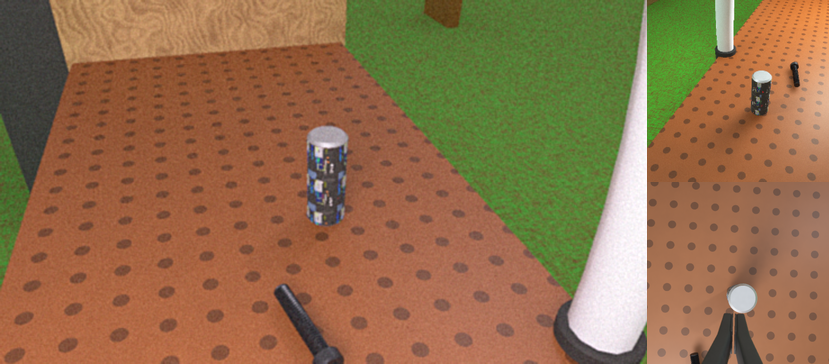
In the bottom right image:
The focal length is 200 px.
What's the camera's distance to the can at (741, 297)?
=> about 36 centimetres
Please tell me the depth of the point at (662, 182) as seen from the camera.
=> about 50 centimetres
Camera distance of the point at (743, 278)?
=> about 50 centimetres
Measure the can at (741, 297) to the point at (737, 227), straight line.
=> about 21 centimetres
